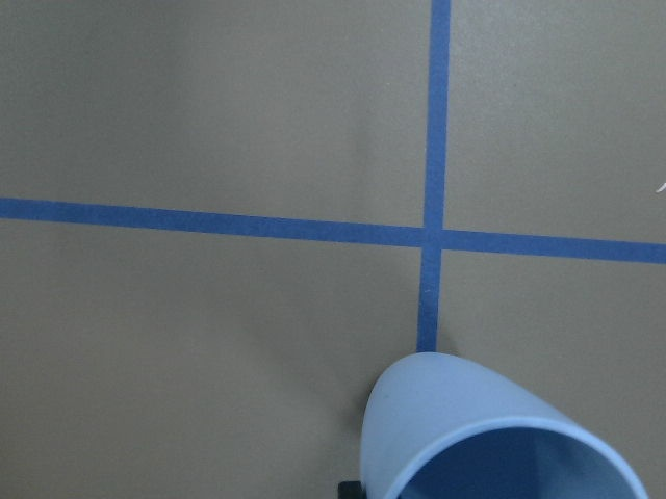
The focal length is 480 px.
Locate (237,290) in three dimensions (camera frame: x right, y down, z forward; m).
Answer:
(-0.047, 0.019, 0.236)

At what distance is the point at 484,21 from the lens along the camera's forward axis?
0.805 ft

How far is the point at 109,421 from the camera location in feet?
0.762

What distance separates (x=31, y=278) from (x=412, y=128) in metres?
0.200

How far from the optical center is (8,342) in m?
0.232

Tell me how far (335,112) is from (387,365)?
12.8cm

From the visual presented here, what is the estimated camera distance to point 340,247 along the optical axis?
239 mm

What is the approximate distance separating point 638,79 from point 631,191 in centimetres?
5.8

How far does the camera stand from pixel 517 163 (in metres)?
0.243

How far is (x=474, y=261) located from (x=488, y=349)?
0.044 meters

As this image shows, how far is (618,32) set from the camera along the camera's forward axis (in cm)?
24.7

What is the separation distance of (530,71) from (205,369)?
220 millimetres

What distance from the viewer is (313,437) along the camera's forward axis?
0.769ft

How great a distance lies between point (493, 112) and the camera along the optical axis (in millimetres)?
244

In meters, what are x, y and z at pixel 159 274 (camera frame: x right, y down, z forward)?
(-0.085, 0.011, 0.236)

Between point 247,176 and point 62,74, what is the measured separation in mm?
104

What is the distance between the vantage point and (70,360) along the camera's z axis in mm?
233

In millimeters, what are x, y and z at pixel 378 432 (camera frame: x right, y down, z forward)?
(17, 69, 185)
